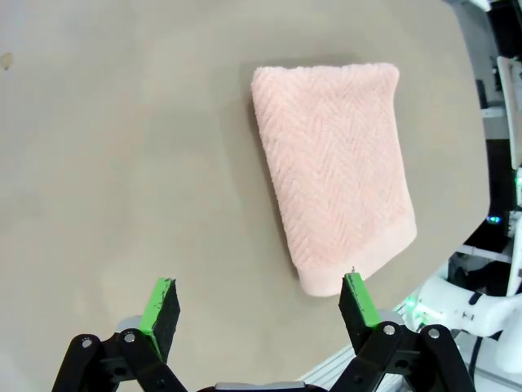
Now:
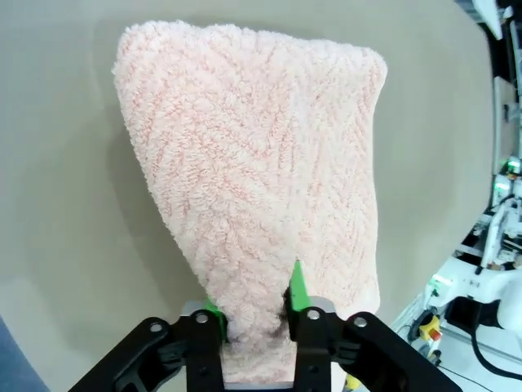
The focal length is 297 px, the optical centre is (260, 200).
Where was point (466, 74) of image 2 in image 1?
[392, 63]
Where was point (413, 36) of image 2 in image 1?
[227, 48]
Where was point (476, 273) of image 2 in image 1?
[471, 302]
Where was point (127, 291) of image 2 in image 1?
out of view
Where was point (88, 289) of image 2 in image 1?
out of view
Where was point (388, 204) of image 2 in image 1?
[201, 270]
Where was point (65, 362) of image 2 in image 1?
out of view
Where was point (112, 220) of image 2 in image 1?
out of view
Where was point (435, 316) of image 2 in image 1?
hidden
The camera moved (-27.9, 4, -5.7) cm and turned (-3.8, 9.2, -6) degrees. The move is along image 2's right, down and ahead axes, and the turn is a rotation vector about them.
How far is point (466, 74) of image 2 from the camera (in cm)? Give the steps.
Match in image 1: (392, 63)
Lens distortion: too large to triangulate
Depth ≈ 50.1 cm
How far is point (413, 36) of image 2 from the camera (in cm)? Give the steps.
Match in image 1: (227, 48)
Lens distortion: too large to triangulate
Depth ≈ 33.4 cm
